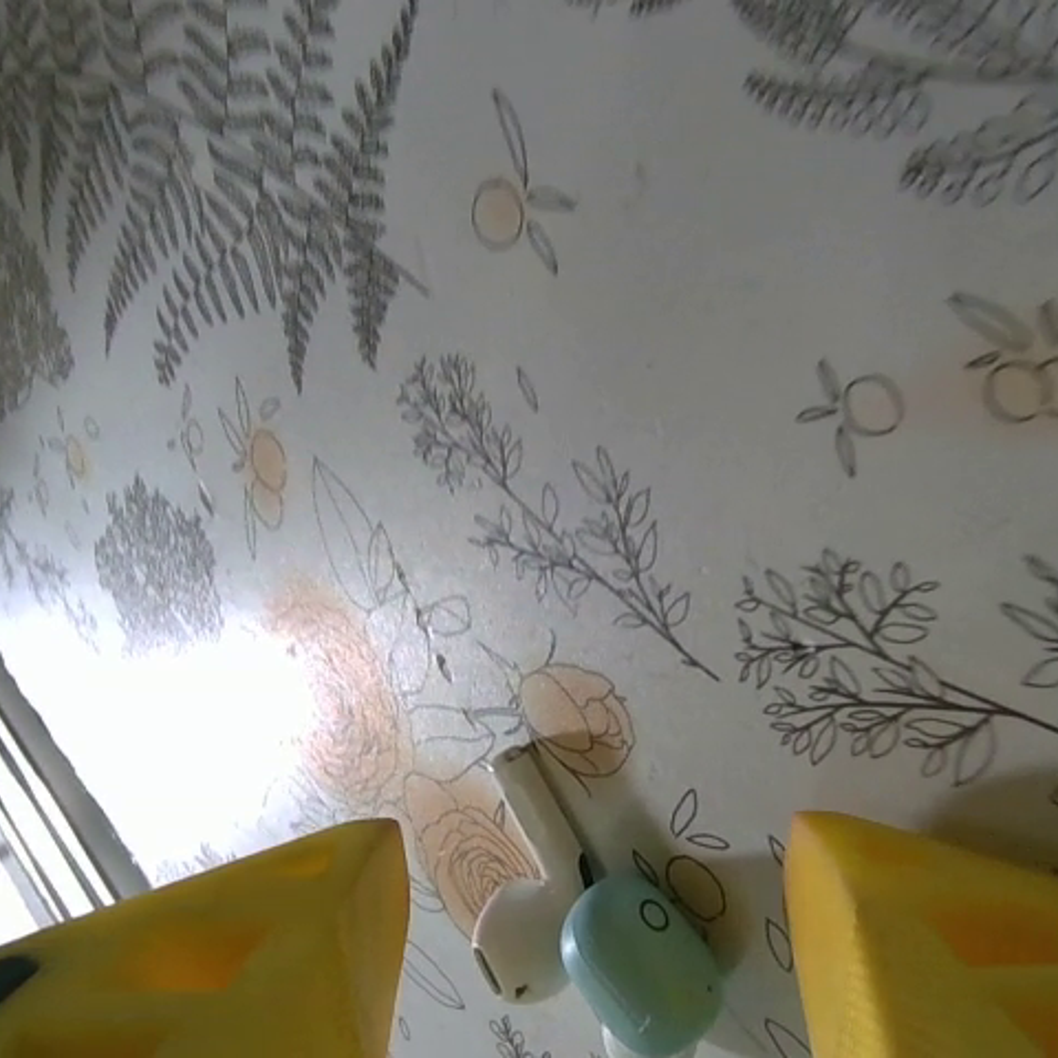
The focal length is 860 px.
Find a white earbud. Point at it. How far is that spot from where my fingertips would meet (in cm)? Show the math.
Where the fingertips would meet: pixel (597, 856), depth ≈ 9.3 cm
White earbud: pixel (523, 915), depth ≈ 11.4 cm
Ahead = object depth - fingertip depth = 11.4 - 9.3 = 2.1 cm
Right of the fingertips ≈ -0.9 cm
Down from the fingertips ≈ 1.6 cm
Distance = √(ahead² + right² + down²) = √(2.1² + (-0.9)² + 1.6²) = 2.8 cm
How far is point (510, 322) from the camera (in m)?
0.108
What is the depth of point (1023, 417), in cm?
7.4
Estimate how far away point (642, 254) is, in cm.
9.4
